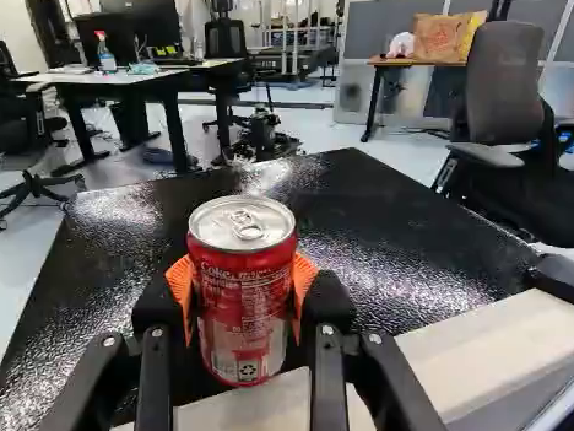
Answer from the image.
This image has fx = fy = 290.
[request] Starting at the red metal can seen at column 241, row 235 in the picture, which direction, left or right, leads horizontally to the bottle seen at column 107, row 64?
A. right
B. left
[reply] B
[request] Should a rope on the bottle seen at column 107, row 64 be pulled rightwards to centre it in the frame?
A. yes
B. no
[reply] A
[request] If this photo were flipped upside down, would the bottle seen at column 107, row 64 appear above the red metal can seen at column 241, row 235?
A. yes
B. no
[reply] B
